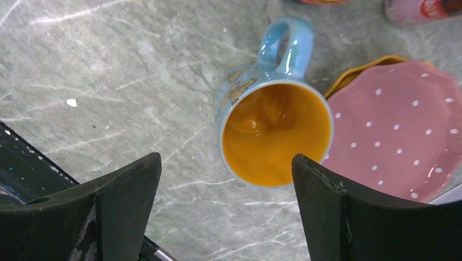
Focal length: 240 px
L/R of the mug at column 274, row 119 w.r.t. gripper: Right
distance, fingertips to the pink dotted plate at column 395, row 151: 0.247 metres
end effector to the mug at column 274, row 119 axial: 0.103 metres
